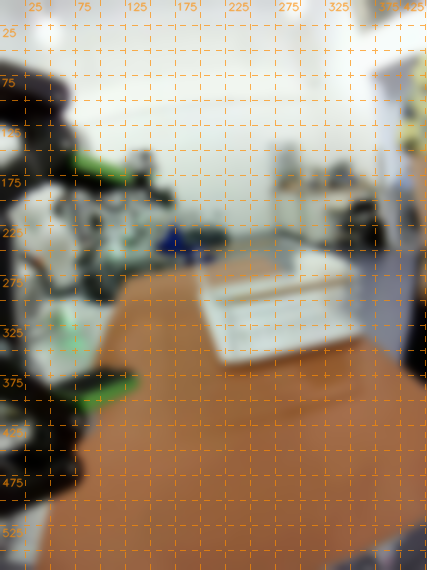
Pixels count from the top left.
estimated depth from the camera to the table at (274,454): 1.3 ft
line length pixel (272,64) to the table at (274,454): 18.7 ft
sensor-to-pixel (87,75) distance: 13.8 ft
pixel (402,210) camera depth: 13.7 ft
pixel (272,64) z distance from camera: 14.5 ft
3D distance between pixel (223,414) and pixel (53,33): 19.9 ft
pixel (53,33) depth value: 12.3 ft
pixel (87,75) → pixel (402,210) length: 17.6 ft
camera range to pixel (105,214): 6.9 ft
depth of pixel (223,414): 1.6 ft
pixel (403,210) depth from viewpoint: 13.8 ft
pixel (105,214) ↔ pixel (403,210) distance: 14.1 ft
